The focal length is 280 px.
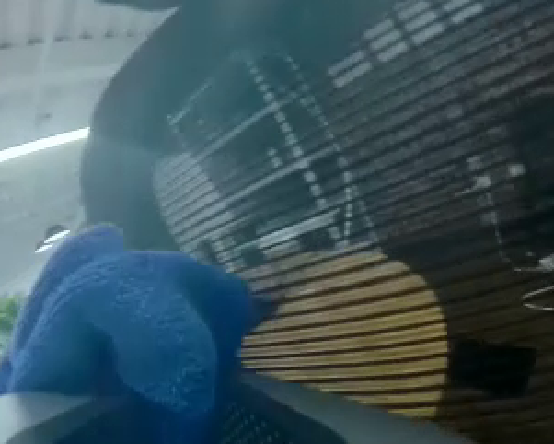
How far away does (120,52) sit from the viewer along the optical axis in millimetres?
2171

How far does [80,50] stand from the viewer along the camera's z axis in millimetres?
1847

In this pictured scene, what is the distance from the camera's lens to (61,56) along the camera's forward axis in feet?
5.611

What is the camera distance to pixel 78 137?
247.3 cm

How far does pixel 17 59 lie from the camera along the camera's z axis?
4.619 feet
